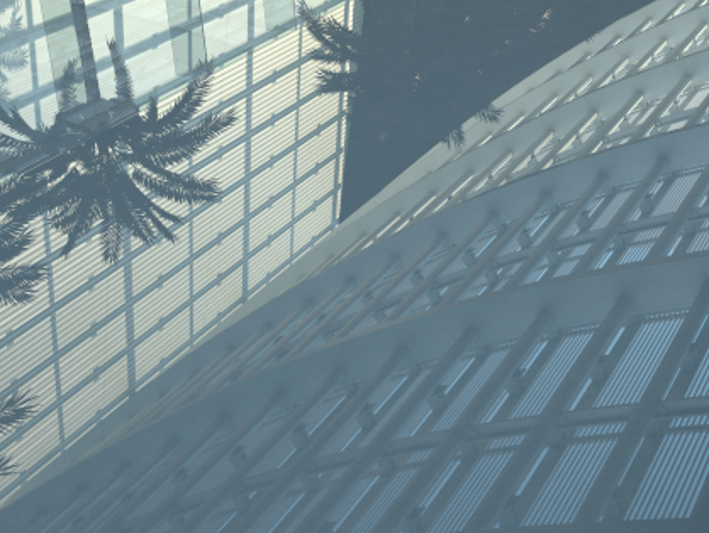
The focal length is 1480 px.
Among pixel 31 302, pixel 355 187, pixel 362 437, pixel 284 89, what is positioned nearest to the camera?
pixel 362 437

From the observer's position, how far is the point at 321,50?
852 cm

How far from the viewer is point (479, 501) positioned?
140 inches

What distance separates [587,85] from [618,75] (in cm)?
23

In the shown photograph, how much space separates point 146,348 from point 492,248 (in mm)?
1315

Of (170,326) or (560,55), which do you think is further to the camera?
(560,55)

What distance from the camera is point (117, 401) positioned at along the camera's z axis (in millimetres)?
4271

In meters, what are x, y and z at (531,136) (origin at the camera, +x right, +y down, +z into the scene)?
(0.77, -0.55, 6.49)

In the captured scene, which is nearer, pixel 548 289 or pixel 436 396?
pixel 436 396

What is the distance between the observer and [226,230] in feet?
18.6

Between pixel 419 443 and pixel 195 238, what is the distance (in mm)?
1981

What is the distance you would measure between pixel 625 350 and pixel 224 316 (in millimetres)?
1319

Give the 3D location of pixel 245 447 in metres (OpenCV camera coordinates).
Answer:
(-0.29, 0.48, 3.92)

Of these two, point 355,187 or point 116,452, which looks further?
point 355,187

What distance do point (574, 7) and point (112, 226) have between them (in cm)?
413

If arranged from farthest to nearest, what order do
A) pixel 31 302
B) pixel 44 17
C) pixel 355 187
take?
pixel 44 17, pixel 355 187, pixel 31 302

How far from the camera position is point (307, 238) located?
18.0ft

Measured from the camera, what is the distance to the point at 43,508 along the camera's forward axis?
3.70 metres

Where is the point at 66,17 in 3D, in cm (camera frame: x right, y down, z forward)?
(-195, -167, 1021)

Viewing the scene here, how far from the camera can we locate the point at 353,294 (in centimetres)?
491

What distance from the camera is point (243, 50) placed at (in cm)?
871

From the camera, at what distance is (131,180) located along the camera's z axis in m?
6.39

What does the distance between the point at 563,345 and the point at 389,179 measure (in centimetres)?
187
